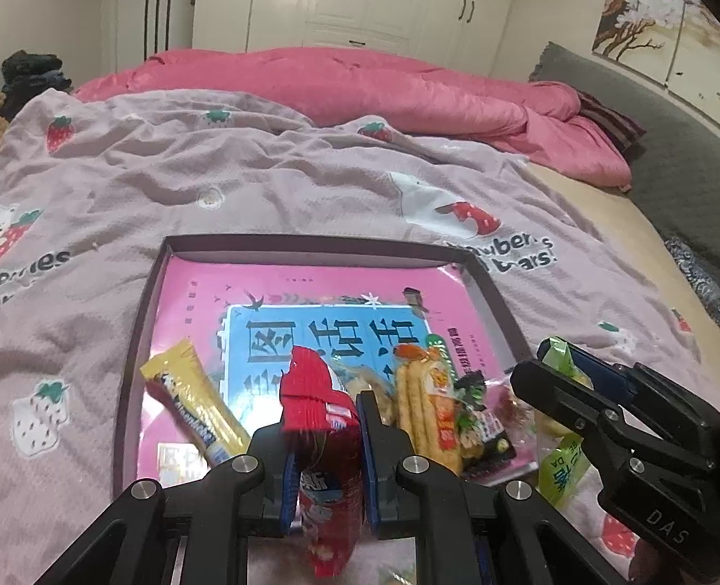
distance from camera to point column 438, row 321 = 29.4 cm
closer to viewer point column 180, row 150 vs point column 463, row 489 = Point column 463, row 489
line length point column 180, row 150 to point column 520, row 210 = 51.2 cm
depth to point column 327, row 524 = 10.6 cm
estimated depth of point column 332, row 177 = 40.2 cm
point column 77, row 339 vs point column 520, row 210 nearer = Point column 77, row 339
